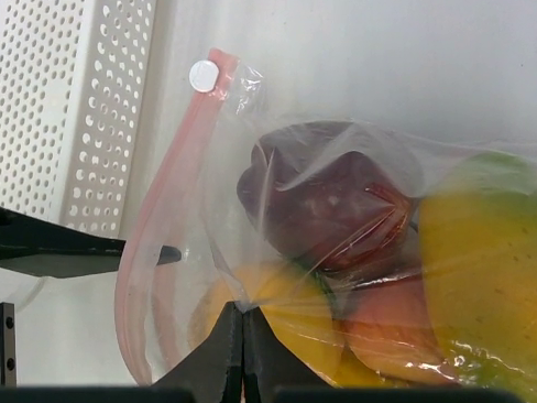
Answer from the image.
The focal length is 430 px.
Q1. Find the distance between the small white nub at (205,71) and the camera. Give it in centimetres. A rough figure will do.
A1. Approximately 22 centimetres.

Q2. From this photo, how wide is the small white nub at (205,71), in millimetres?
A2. Close to 15 millimetres.

